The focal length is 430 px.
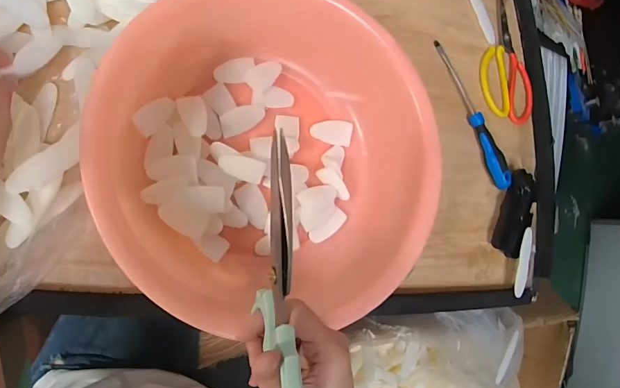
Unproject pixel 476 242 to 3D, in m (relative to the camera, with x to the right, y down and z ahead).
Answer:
(0.218, 0.055, 0.517)

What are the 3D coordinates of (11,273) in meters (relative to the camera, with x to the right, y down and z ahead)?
(-0.247, 0.065, 0.290)

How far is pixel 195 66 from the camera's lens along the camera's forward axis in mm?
393

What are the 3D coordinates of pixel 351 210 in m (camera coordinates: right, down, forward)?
(0.044, 0.017, 0.444)

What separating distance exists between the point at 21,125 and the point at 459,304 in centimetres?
53.9

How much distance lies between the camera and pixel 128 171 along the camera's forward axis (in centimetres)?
34.5

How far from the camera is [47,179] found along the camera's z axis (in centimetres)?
31.5

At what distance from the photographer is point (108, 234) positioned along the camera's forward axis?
28.8 cm

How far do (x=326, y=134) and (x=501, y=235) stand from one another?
0.266m

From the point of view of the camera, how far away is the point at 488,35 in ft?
1.790

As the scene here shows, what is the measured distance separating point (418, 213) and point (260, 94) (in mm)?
188

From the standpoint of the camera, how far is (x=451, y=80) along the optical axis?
20.05 inches

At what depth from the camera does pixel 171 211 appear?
0.369m

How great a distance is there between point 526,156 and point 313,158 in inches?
13.20

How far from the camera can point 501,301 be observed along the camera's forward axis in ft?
1.730

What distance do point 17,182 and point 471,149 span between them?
0.505 m

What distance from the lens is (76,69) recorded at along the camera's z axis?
348 millimetres
